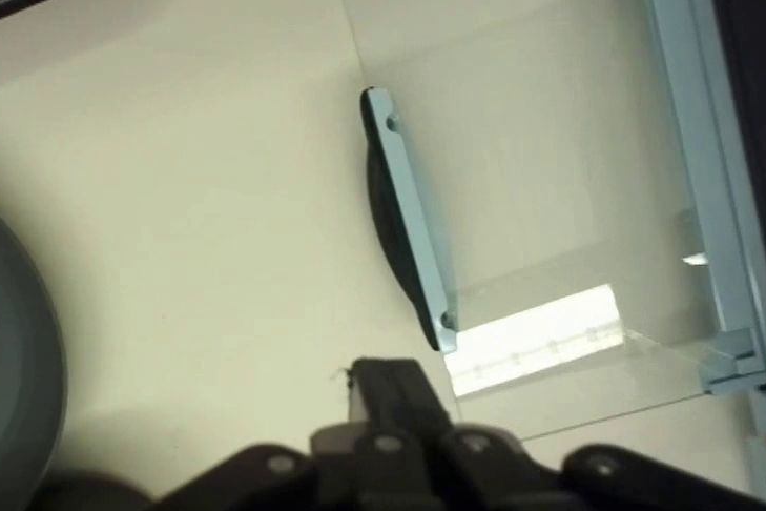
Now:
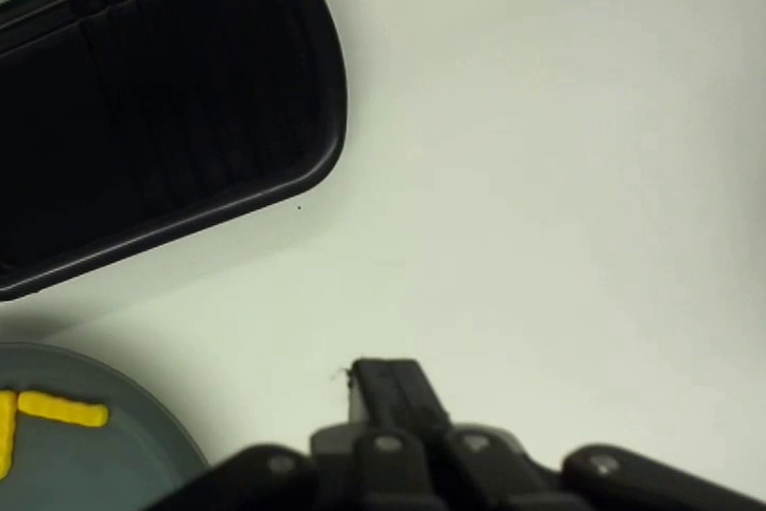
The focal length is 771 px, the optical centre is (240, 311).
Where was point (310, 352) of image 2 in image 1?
[142, 152]
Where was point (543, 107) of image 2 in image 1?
out of view
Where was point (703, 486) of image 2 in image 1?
on the gripper
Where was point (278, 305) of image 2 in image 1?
[108, 101]
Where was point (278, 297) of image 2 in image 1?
[108, 92]
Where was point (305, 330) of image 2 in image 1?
[136, 128]
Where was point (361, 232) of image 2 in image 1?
[191, 20]
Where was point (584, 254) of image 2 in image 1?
[417, 43]
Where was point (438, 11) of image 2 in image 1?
out of view
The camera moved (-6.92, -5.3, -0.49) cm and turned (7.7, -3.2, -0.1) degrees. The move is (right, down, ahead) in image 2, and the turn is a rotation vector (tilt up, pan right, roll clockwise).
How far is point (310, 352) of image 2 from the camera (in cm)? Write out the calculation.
In image 1: (142, 152)
Lens distortion: small
With the camera's turn undone = (142, 152) rotated by (-7.7, 3.2, 0.1) degrees = (187, 258)
Shift in x = 187 - 310 = -123 px
Pixels from centre = 187 - 240 = -53 px
Depth = (focal length * move right - pixels from centre * move ahead) / shift = (771 * (-6.92) - (-53) * (-0.49)) / (-123) = (-5335.32 - 25.97) / (-123) = -5361.29 / (-123) = 43.6 cm
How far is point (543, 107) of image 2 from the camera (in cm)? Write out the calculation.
In image 1: out of view, so can't triangulate
Estimated depth: about 40.3 cm
